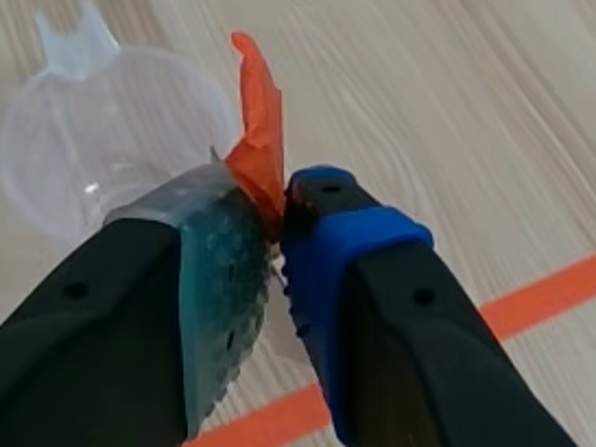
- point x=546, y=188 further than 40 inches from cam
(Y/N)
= N
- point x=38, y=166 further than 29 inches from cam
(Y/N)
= N
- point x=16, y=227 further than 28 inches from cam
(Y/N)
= N
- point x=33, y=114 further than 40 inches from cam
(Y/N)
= N
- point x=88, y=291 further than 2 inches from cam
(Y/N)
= Y
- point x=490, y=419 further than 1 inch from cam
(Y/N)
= Y
